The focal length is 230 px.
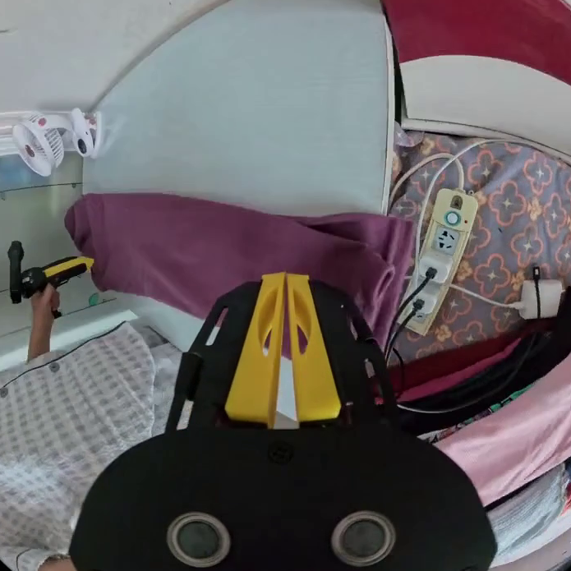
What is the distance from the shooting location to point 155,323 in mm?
392

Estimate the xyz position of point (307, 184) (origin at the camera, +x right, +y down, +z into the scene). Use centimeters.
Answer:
(1.9, -8.6, 18.4)

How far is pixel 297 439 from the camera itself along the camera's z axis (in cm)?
4.9

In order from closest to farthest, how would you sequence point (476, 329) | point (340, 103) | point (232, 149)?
1. point (340, 103)
2. point (232, 149)
3. point (476, 329)

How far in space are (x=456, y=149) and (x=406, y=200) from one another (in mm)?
121

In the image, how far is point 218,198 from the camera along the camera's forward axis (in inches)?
9.45

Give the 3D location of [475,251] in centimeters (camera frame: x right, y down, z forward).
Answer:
(29.5, -4.7, 28.2)

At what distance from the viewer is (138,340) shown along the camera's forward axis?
364 millimetres

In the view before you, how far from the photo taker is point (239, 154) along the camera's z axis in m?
0.210

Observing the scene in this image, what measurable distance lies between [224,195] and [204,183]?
1.50 inches

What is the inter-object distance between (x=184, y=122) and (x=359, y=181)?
9.60 inches

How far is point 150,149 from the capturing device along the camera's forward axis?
0.287m

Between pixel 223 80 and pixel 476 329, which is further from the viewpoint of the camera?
pixel 476 329

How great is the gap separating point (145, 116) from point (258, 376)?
441mm

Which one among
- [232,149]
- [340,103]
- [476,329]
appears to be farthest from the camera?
[476,329]

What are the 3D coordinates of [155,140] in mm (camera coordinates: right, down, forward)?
(-201, -220, 276)

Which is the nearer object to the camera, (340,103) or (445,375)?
(340,103)

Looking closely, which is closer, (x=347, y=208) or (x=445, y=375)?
(x=347, y=208)

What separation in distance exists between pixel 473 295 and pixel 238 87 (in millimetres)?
434

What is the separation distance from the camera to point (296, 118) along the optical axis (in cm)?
16.9

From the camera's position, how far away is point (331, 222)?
0.173 metres

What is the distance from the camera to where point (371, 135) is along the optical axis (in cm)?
14.4

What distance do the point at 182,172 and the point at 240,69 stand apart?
0.485ft
